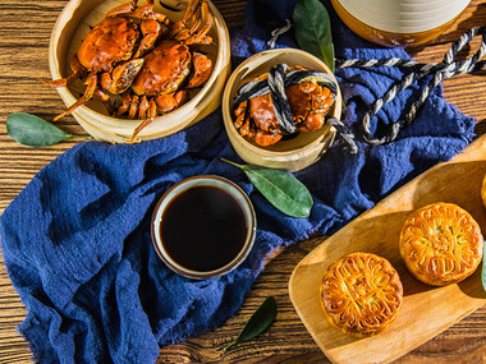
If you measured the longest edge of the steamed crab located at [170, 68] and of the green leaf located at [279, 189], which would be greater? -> the steamed crab
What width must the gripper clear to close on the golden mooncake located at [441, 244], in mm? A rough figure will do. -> 69 millimeters
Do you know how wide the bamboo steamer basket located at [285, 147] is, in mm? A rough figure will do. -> 99 millimeters
